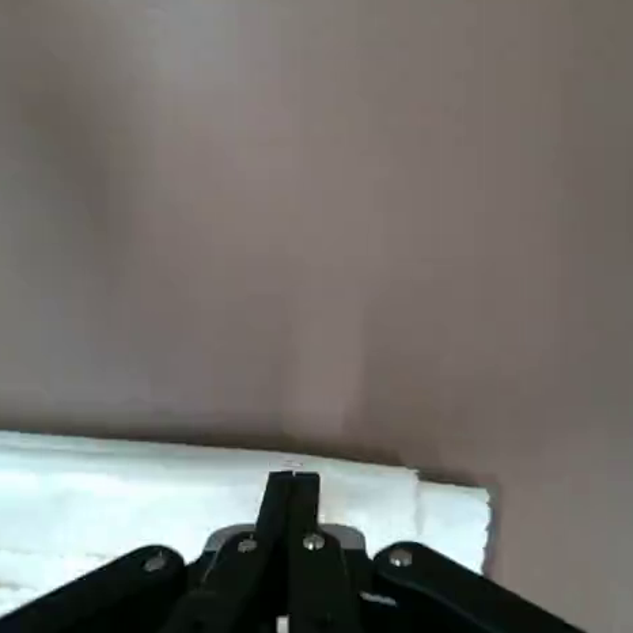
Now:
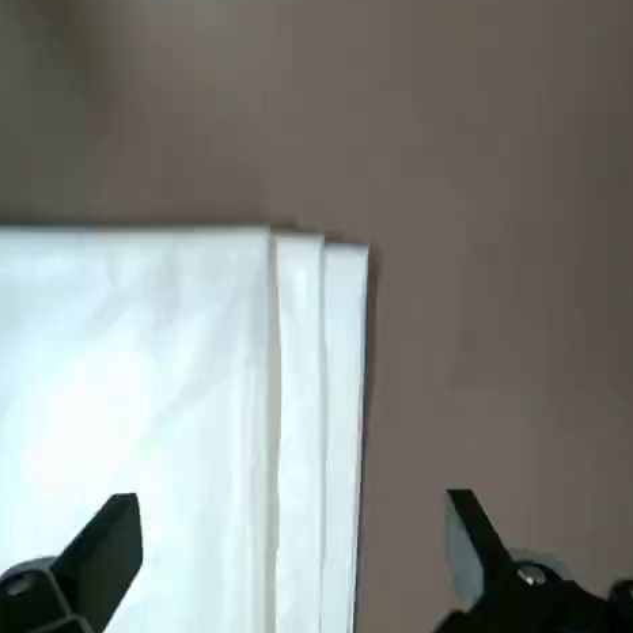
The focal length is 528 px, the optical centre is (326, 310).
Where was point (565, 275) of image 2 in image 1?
out of view
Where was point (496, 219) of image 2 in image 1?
out of view
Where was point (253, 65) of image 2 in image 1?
[341, 198]
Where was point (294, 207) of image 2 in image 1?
[422, 414]
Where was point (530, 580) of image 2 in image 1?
on the gripper
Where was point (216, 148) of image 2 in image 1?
[289, 325]
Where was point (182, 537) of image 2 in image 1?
out of view
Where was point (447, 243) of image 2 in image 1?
out of view
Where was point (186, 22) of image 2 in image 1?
[234, 138]
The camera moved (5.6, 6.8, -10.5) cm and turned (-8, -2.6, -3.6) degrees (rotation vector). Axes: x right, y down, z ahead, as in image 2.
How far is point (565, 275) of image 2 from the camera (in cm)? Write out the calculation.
Match in image 1: out of view, so can't triangulate
Estimated depth ≈ 26.4 cm
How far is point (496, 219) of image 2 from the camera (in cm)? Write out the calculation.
Match in image 1: out of view, so can't triangulate
Estimated depth ≈ 26.8 cm
